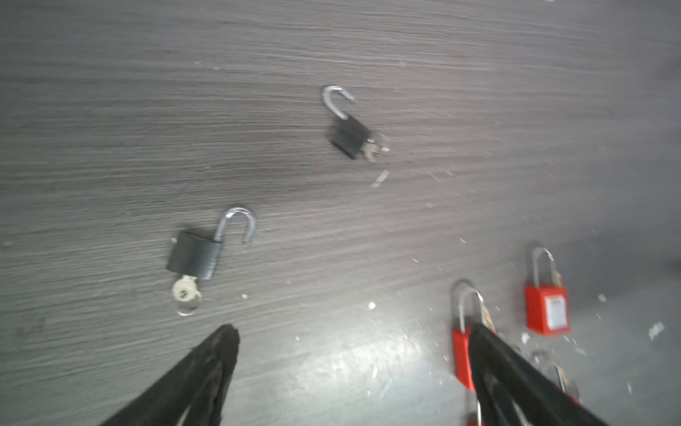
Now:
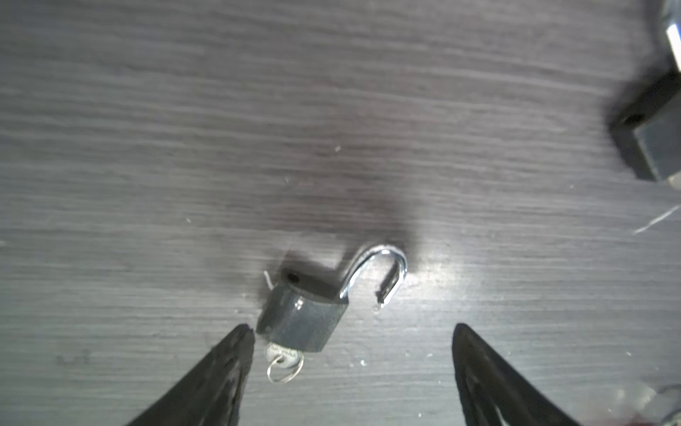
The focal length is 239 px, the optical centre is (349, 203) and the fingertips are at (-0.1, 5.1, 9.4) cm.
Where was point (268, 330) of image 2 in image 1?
[173, 263]
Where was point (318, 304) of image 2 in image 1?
[202, 243]
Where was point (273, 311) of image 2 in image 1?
[177, 251]
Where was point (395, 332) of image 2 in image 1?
[260, 267]
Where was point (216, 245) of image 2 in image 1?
[143, 226]
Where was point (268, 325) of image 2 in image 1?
[174, 261]
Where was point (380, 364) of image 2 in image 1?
[256, 295]
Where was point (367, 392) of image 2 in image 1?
[253, 322]
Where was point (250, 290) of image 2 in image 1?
[163, 252]
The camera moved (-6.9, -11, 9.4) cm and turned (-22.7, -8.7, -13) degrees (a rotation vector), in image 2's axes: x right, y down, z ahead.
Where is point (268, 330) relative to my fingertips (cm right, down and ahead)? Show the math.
Match in image 1: (173, 263)
Lens distortion: small
Corrected for the turn = (173, 263) rotated by (22.7, 8.7, 13) degrees = (224, 132)
Shift in y = 132 - 330 = -198 px
Pixels from centre = 132 - 203 = -71 px
Depth = (focal length × move down - pixels from centre × move ahead) / shift = (239 × (-11) - (-71) × 9.4) / (-198) = (-2629 - (-667.4)) / (-198) = -1961.6 / (-198) = 9.9 cm
Right of the camera ≈ -3.4 cm
Down from the camera ≈ 4.9 cm
Offset = (right, down, depth) - fingertips = (-3.4, 4.9, 9.9) - (-0.1, 5.1, 9.4) = (-3.3, -0.2, 0.5) cm
Between the fingers? maybe
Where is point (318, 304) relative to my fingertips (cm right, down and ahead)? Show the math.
Match in image 1: (202, 243)
Lens distortion: small
Corrected for the turn = (202, 243) rotated by (22.7, 8.7, 13) degrees = (249, 119)
Shift in y = 119 - 304 = -185 px
Pixels from centre = 119 - 203 = -84 px
Depth = (focal length × move down - pixels from centre × move ahead) / shift = (239 × (-11) - (-84) × 9.4) / (-185) = (-2629 - (-789.6)) / (-185) = -1839.4 / (-185) = 9.9 cm
Right of the camera ≈ -1.3 cm
Down from the camera ≈ 3.9 cm
Offset = (right, down, depth) - fingertips = (-1.3, 3.9, 9.9) - (-0.1, 5.1, 9.4) = (-1.2, -1.2, 0.5) cm
Between the fingers? maybe
